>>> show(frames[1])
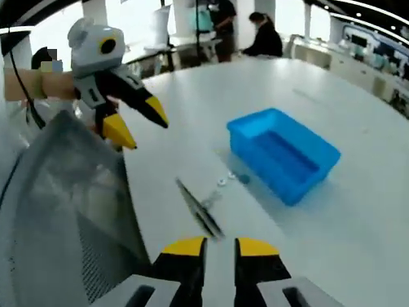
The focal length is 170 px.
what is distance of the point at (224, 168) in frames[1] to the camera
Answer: Close to 0.287 metres.
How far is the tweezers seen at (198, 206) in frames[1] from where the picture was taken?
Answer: That's 0.237 metres.
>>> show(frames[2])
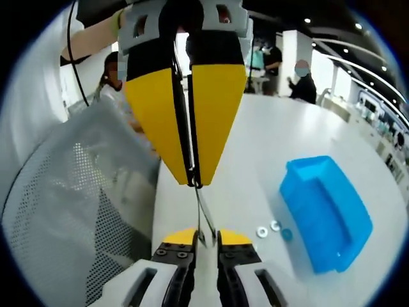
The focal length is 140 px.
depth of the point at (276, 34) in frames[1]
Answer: Somewhere near 1.549 metres.
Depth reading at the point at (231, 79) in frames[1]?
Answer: The camera is 0.612 metres from the point at (231, 79) in frames[1].
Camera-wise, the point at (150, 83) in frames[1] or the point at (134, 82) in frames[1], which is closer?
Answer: Going with the point at (134, 82) in frames[1].
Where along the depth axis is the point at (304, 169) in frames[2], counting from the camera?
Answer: It's about 0.178 metres away.
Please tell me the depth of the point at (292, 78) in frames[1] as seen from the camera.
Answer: I'd say 0.632 metres.
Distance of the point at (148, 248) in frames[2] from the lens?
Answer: Roughly 0.150 metres from the viewpoint.
